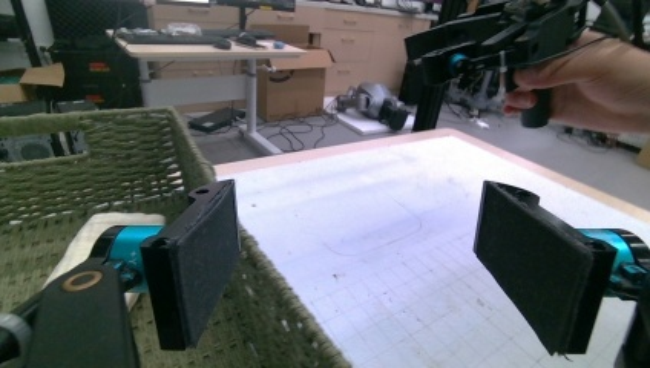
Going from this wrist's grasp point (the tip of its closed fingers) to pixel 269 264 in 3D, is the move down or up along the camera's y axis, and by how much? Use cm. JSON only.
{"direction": "down", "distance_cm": 3.5}

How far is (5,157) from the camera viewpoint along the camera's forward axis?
1226mm

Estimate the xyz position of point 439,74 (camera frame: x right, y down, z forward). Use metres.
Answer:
(0.089, -0.086, 0.258)

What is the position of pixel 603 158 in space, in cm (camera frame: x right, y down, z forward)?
(226.5, -20.8, 268.9)

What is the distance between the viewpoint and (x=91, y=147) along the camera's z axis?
35.5cm

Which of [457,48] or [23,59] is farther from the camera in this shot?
[23,59]

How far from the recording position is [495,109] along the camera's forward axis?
345.0cm

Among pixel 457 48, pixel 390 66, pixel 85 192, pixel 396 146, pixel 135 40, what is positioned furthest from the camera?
pixel 390 66

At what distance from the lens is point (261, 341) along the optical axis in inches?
9.01

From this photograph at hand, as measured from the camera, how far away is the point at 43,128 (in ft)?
1.060

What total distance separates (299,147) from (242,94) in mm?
492

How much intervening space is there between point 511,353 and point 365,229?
0.195 metres

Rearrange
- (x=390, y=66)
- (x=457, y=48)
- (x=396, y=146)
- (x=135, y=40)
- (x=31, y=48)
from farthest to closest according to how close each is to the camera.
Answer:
1. (x=390, y=66)
2. (x=31, y=48)
3. (x=135, y=40)
4. (x=396, y=146)
5. (x=457, y=48)

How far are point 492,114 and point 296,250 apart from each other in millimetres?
3675

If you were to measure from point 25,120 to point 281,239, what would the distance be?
0.901 ft

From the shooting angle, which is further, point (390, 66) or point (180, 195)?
point (390, 66)

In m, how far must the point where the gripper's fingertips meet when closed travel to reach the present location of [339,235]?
0.295

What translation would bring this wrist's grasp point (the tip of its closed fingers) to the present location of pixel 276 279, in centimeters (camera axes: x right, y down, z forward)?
(-3.4, 4.1, 5.3)

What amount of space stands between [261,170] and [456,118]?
3096 mm

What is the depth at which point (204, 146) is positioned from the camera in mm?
2108

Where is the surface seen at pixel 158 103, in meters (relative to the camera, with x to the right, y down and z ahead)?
(-0.899, -0.435, 1.786)

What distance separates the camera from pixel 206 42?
1527 millimetres

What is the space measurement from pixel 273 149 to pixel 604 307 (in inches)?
70.58

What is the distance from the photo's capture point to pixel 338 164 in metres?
0.569

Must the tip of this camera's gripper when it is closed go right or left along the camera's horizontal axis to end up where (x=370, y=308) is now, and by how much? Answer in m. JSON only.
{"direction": "right", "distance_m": 0.032}

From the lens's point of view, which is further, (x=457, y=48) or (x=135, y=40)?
(x=135, y=40)

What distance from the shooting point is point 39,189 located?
1.139ft
